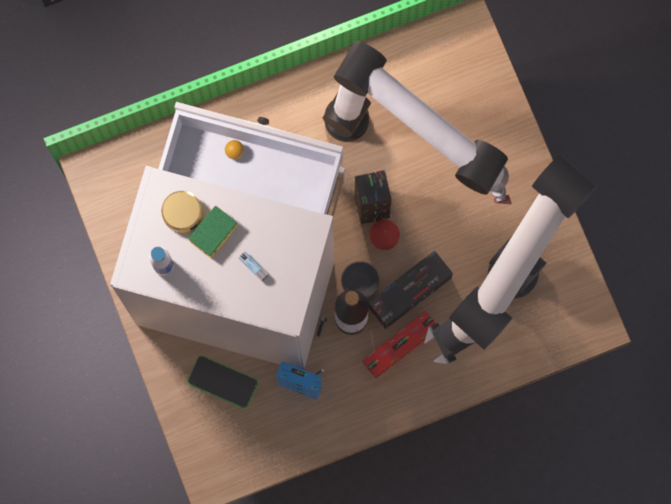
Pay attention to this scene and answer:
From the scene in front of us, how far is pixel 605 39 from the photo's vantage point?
5890mm

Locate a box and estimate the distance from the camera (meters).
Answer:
(410,290), 4.831 meters

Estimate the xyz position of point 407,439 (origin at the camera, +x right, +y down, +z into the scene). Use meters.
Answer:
(0.196, 0.512, 5.680)

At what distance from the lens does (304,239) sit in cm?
438.9

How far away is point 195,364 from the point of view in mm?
4865

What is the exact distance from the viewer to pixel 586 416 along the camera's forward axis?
18.666 ft

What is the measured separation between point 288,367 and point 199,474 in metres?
0.352

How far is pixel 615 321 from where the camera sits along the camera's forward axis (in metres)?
4.888

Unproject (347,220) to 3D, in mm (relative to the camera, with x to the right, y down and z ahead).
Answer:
(29, -75, 4936)

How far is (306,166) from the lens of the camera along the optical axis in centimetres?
454.8

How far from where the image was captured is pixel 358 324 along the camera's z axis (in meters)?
4.752

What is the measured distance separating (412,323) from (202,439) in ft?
1.831

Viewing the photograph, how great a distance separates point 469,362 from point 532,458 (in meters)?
0.882

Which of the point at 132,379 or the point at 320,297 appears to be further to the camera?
the point at 132,379

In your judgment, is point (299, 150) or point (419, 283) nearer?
point (299, 150)

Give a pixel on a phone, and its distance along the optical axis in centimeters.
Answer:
(222, 381), 485.7 centimeters

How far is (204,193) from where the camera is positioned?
440.8cm

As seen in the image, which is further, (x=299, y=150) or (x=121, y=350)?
(x=121, y=350)

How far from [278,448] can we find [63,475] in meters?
1.040
